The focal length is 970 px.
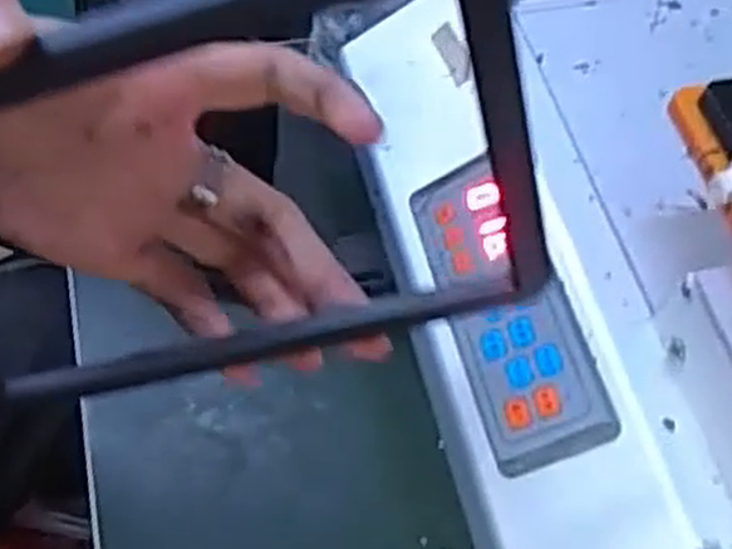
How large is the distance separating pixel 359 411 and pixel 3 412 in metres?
0.25

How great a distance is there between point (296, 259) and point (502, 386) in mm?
111

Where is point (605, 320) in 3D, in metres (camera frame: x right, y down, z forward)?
(0.079, 0.015, 0.345)

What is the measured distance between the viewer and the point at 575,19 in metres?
0.42

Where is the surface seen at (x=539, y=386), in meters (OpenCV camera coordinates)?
(0.057, 0.037, 0.346)

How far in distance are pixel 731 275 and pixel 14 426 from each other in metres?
0.43

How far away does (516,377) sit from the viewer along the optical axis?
35.2cm

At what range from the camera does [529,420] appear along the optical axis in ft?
1.13

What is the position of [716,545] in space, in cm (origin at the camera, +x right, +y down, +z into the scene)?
(10.1, 7.9, 31.0)

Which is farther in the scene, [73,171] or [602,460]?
[602,460]

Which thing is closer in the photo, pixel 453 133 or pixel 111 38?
pixel 111 38

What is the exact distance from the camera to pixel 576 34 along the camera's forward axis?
16.21 inches

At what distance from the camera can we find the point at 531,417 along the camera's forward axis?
0.34m

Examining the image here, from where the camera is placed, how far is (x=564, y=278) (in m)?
0.35

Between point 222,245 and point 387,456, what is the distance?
0.619 feet

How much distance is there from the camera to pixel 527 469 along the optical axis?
1.121ft

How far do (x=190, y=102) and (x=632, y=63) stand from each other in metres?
0.23

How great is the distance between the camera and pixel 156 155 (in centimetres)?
25.2

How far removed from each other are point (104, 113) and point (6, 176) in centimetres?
3.9

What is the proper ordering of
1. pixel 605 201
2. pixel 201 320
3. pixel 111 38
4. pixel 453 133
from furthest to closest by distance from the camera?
pixel 453 133, pixel 605 201, pixel 201 320, pixel 111 38

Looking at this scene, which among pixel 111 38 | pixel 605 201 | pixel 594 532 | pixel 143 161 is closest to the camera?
pixel 111 38

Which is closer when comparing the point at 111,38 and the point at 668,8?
the point at 111,38

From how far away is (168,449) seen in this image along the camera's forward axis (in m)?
0.42
